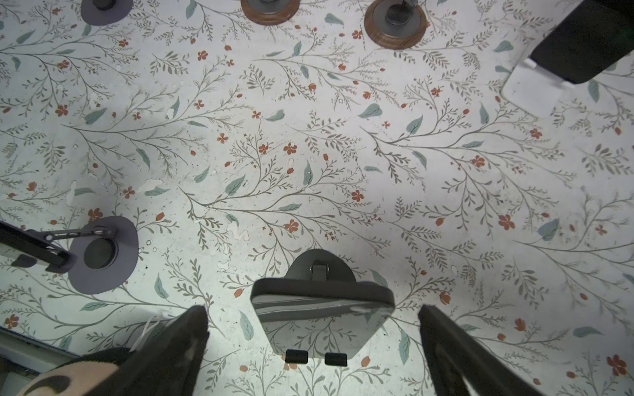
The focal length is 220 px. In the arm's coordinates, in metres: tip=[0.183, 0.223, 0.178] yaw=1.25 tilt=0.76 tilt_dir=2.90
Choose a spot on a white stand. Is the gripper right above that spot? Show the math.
White stand: pixel (533, 88)
Where the gripper would land: (314, 311)
Offset right in the picture ~ 0.291 m
Offset up in the picture ~ 0.231 m
Picture right, in the arm's axes = (cos(yaw), sin(yaw)) = (cos(1.25), sin(1.25)) = (0.315, 0.949)
Picture up, in the arm's axes = (-sin(yaw), cos(yaw)) = (-0.949, 0.315)
Move = offset right * picture right + offset up * picture up = 0.291 * (0.315, 0.949) + 0.231 * (-0.949, 0.315) = (-0.128, 0.349) m
Target = tip + move = (0.183, 0.223) + (-0.128, 0.349) = (0.055, 0.572) m
Distance to move = sqrt((-0.128)**2 + 0.349**2) = 0.372 m
Lined up (within 0.02 m)? 0.372 >= 0.02, so no
